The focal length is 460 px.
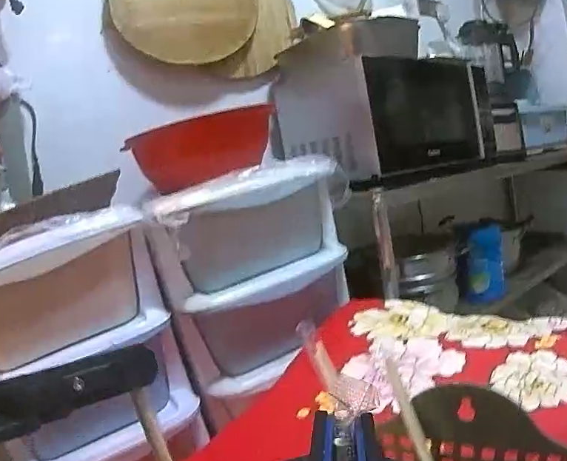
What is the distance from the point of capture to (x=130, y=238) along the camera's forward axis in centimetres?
71.6

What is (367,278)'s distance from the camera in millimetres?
969

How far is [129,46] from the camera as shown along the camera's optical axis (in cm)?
96.6

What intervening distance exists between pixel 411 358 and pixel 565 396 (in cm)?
22.0

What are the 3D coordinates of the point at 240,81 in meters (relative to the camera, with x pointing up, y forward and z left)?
(0.386, 1.125, 0.117)

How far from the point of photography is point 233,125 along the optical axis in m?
0.773

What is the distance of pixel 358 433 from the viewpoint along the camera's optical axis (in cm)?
10.2

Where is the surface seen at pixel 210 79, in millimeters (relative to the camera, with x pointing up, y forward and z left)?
(378, 1082, 186)

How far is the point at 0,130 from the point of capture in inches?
30.28

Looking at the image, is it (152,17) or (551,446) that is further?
(152,17)

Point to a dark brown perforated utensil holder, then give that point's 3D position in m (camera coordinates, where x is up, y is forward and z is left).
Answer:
[502, 459], at (-0.144, 0.240, -0.140)

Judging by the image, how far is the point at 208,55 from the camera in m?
1.022

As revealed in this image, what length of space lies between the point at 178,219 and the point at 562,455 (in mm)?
593

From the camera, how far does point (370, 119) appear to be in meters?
0.882

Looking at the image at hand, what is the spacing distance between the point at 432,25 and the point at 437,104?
2.421 feet

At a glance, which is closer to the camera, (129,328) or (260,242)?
(129,328)

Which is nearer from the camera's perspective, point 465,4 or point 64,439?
point 64,439

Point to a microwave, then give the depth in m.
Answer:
(412, 118), 0.951 m

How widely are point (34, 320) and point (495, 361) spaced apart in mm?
654
